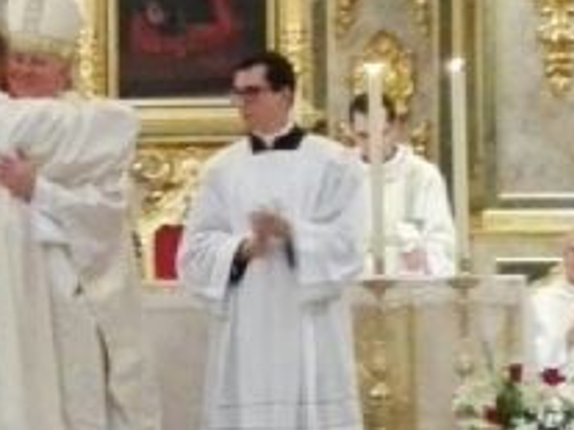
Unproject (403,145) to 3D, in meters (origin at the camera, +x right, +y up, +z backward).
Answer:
(0.53, 0.31, -13.98)

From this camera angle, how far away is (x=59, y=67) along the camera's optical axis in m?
9.89

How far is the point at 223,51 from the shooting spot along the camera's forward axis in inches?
618

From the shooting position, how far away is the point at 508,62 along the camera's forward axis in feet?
50.1

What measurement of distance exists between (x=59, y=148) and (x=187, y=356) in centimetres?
160

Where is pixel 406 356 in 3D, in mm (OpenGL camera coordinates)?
(430, -512, -11115)

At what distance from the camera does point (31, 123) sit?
971 centimetres

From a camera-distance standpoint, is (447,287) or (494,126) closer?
(447,287)

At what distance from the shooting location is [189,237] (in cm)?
1038

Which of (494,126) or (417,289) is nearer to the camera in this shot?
(417,289)

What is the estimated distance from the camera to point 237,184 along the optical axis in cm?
1033

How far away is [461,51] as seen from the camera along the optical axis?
52.5 feet

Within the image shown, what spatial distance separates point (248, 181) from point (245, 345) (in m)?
0.56

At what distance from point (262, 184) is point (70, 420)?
3.60 ft

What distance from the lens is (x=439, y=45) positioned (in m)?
16.1

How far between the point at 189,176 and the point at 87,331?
5.65 metres

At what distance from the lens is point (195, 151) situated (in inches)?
612

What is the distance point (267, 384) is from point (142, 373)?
0.45m

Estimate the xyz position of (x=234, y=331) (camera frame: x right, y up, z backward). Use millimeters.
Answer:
(-175, -388, -10208)

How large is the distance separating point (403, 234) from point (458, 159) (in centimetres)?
244
